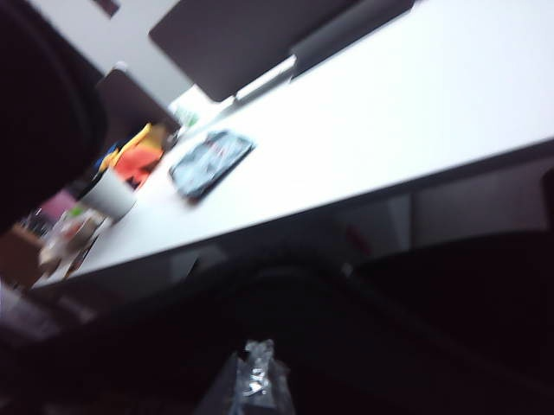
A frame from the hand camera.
The z-distance from the camera to point 363,239 is 117.7 cm.
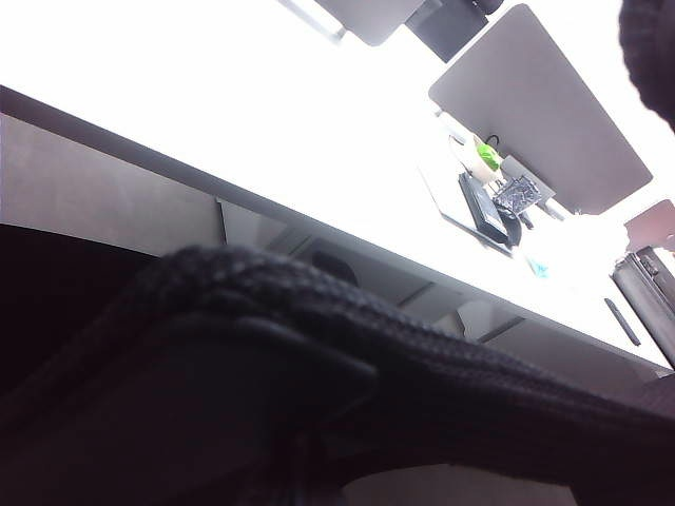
The z-distance from the camera to point 325,174 is 66.5 cm.
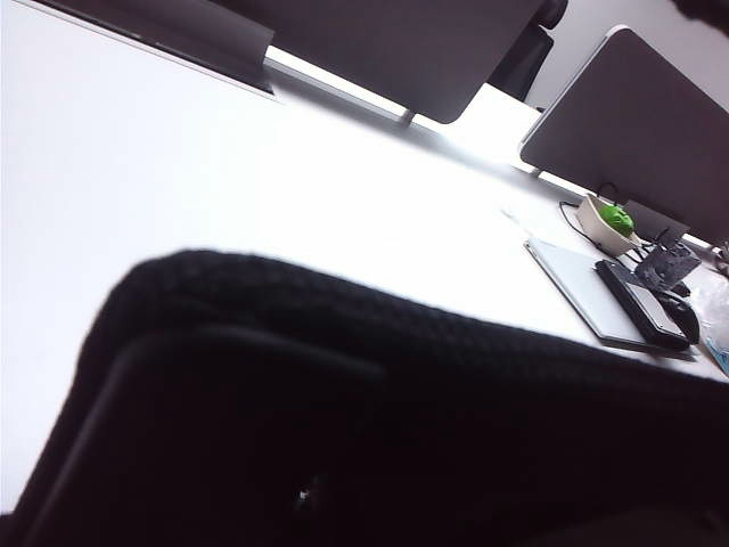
The z-distance from the camera to point 13,446 is 25.4 cm.
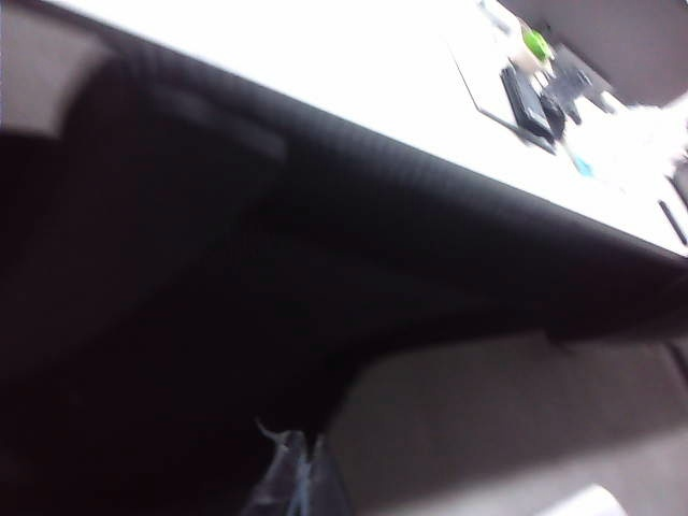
The z-distance from the camera to point 602,22 is 158.3 cm.
